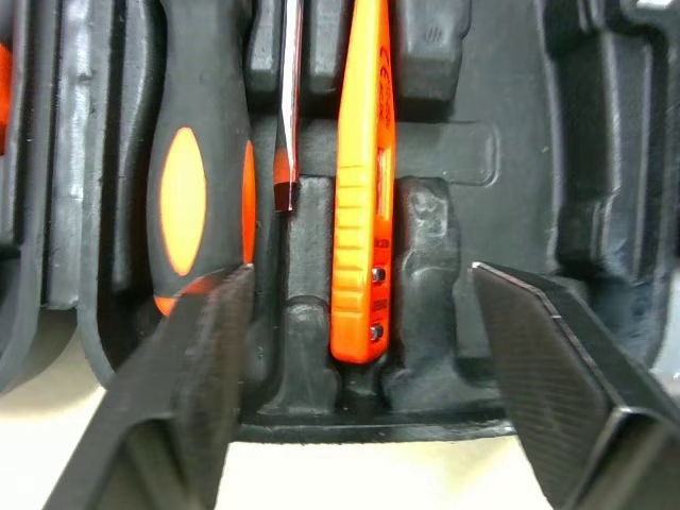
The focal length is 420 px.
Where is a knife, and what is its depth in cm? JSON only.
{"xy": [359, 214], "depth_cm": 10.6}
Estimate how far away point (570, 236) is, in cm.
12.5
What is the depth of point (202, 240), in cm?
9.8
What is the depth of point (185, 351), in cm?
6.4
